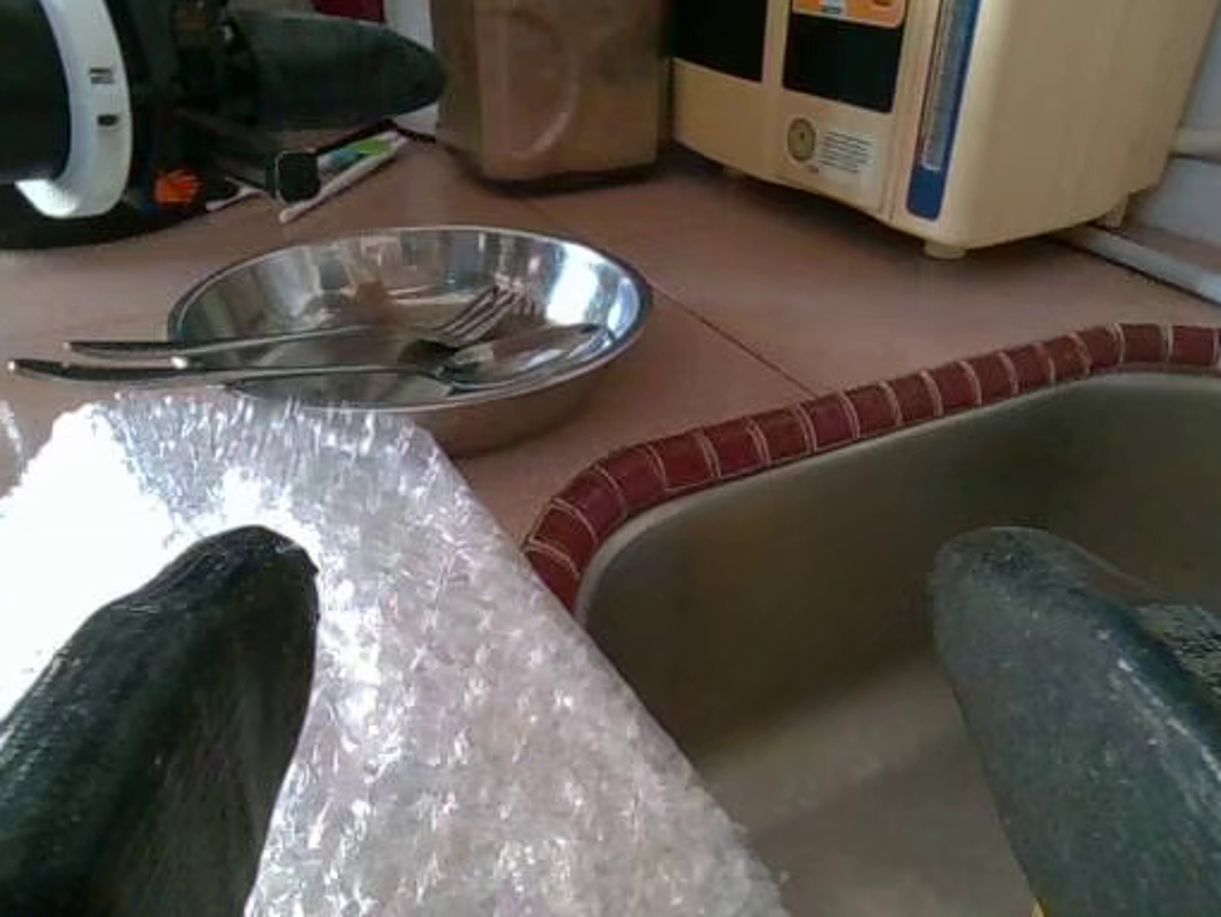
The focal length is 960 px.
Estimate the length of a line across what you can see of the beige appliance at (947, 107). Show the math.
True size ≈ 24.1 cm
Edge pixels: (673, 107), (1181, 107)
Apparent size = 1181 - 673 = 508 px
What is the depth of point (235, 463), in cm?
22.5
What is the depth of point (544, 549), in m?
0.267
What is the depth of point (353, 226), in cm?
49.2
